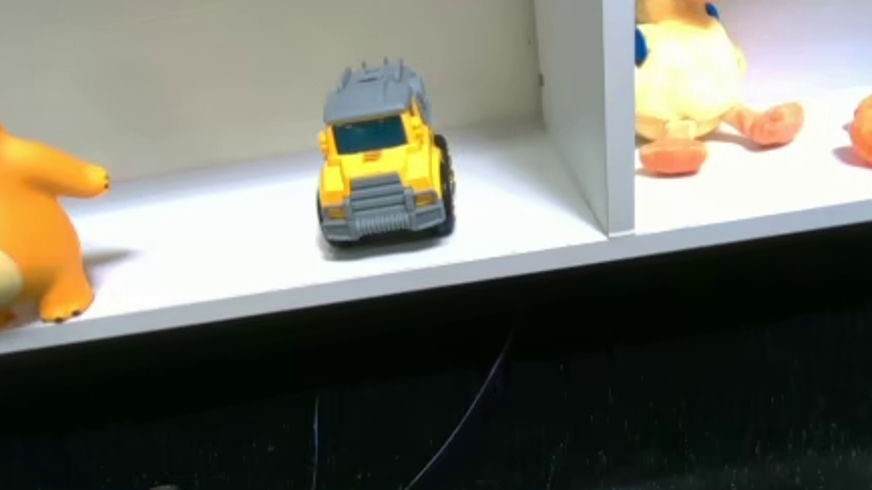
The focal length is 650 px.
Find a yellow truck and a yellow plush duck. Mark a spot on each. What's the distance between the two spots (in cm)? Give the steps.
Yellow truck: pixel (388, 165), depth ~ 29.0 cm
Yellow plush duck: pixel (688, 53), depth ~ 34.0 cm
Gap across the image ~ 16.7 cm
Depth gap = 34.0 - 29.0 = 5.0 cm
Total distance = sqrt(gap across the image**2 + depth gap**2) = sqrt(16.7**2 + 5.0**2) = 17.4 cm
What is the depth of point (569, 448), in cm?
32.3
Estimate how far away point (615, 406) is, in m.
0.345
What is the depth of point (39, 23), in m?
0.410
